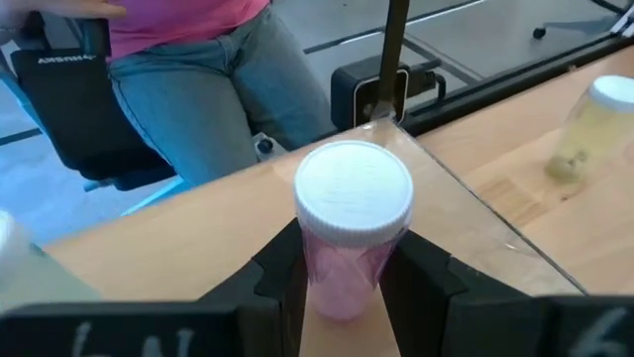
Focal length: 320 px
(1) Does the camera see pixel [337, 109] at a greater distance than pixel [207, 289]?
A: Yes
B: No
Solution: A
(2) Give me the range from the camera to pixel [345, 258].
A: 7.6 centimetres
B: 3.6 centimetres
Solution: A
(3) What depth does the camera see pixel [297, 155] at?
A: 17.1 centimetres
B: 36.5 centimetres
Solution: A
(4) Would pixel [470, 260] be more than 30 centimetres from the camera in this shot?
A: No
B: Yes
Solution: A
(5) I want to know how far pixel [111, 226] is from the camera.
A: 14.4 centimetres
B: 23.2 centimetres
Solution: A
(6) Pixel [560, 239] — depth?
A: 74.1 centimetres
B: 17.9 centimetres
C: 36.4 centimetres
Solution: B
